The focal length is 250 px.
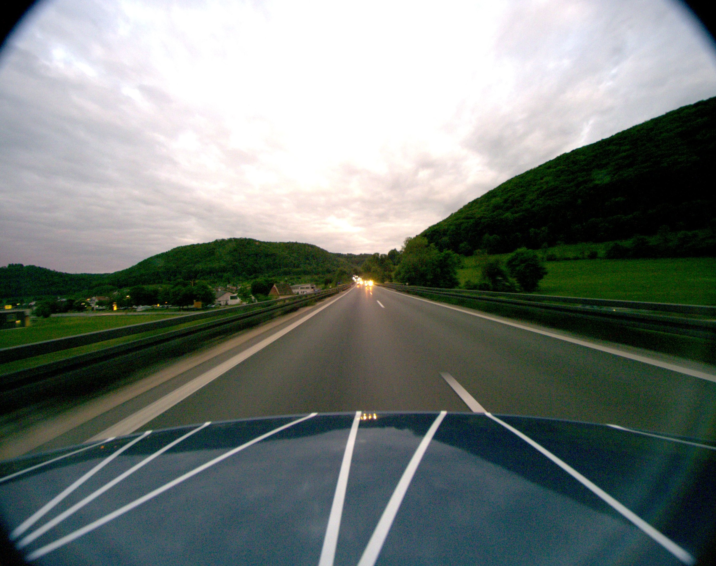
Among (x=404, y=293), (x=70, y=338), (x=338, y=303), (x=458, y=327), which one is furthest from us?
(x=70, y=338)

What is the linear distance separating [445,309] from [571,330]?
803cm

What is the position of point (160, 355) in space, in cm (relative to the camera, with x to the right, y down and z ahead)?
(-374, 130, 473)

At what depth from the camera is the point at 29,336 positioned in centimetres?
5299

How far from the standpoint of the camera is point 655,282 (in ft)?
259

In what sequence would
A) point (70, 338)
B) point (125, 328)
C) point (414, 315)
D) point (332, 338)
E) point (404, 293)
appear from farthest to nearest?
1. point (125, 328)
2. point (70, 338)
3. point (404, 293)
4. point (414, 315)
5. point (332, 338)

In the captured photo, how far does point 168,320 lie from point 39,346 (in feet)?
122

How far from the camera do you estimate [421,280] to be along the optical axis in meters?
68.0

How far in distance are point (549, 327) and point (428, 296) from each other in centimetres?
1393

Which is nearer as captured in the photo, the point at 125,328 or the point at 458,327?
the point at 458,327

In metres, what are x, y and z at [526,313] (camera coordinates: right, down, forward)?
(5.83, 0.98, 8.74)

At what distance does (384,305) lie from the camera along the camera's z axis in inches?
769

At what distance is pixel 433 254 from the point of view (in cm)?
6099

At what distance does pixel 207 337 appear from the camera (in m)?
6.21

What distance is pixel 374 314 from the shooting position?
46.8 feet

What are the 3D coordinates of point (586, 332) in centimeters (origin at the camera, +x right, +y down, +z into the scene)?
(622, 127, 688)

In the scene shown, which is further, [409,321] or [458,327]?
[409,321]

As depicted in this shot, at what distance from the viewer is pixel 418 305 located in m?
18.8

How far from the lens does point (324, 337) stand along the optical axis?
799 cm

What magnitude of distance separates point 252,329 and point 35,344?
57181mm

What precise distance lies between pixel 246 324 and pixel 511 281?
281 ft

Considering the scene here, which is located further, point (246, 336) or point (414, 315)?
point (414, 315)

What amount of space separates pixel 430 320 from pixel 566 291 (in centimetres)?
8960
